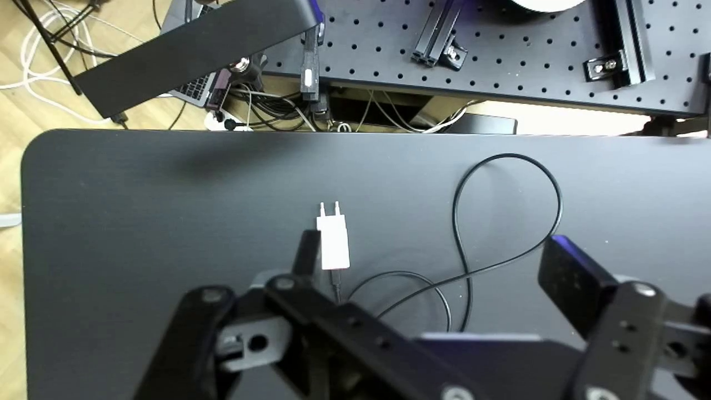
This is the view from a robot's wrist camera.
Operator: how far behind pixel 349,348, depth-wise, is pixel 129,19 (centimeters)? Return JSON.
Robot: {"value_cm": 123.1}
Operator: Length of the straight line joining pixel 129,19 and the perforated black platform seen at 500,60 (centimeters)? Return JSON.
Robot: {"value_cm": 127.8}
Operator: Which of the perforated black platform seen at 500,60 and pixel 390,345 is at the greater distance from the camera? Return JSON.
Robot: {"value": "perforated black platform seen at 500,60"}
